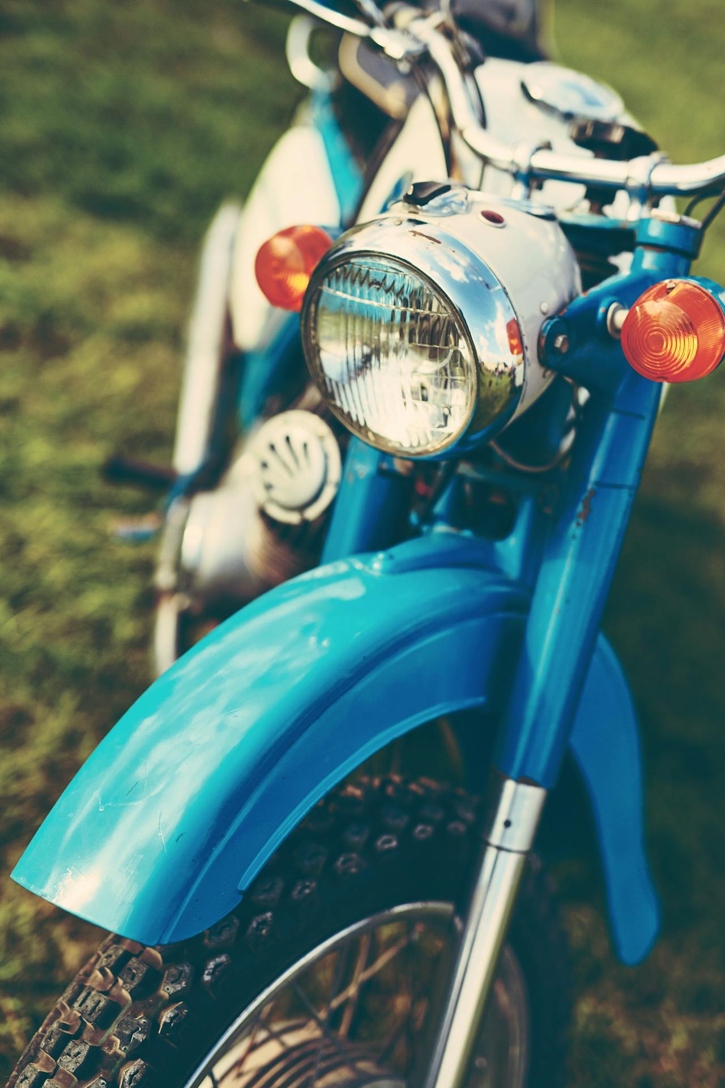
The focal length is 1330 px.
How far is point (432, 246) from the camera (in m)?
0.928
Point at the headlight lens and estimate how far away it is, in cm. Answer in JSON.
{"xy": [389, 356], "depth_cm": 98.4}
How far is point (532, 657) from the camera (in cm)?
104.7
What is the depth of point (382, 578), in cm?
106.5
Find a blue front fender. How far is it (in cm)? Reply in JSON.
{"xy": [287, 735], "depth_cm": 95.7}
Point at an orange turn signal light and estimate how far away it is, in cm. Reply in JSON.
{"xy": [290, 263], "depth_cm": 109.0}
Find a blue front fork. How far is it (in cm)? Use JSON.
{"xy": [566, 535], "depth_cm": 104.9}
